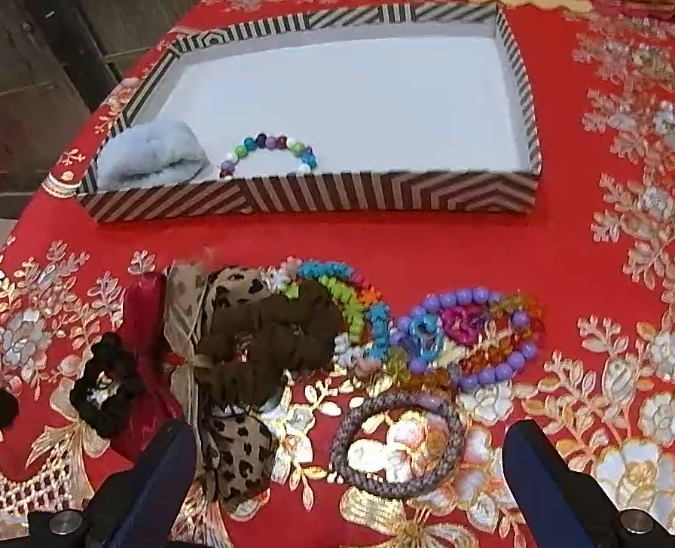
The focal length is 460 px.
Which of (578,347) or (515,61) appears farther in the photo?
(515,61)

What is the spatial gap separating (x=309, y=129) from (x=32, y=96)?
1.390 metres

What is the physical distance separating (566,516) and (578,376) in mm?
154

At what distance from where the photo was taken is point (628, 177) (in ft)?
0.894

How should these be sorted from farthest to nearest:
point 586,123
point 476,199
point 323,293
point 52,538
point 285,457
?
point 586,123 > point 476,199 > point 323,293 > point 285,457 > point 52,538

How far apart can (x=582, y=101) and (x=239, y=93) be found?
0.971 ft

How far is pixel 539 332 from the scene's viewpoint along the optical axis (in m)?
0.222

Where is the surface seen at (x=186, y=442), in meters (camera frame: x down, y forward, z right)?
(0.043, 0.108, -0.039)

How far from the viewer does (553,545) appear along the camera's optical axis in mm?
78

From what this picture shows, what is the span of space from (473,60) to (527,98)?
108mm

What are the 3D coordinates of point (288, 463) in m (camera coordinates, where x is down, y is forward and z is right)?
(0.093, 0.215, -0.025)

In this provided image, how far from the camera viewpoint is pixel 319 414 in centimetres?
22.7

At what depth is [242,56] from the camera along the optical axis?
1.430ft

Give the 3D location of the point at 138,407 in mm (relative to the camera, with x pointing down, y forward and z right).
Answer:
(68, 217, -103)

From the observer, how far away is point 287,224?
0.978 ft

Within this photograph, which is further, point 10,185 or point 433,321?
point 10,185

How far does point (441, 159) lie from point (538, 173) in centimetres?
8.0

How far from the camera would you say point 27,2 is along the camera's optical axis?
875mm

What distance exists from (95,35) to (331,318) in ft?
4.062

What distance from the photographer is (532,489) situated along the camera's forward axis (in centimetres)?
9.3

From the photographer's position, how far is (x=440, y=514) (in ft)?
0.617

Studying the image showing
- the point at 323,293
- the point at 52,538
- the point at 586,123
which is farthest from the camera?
the point at 586,123

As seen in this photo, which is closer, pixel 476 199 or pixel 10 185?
pixel 476 199
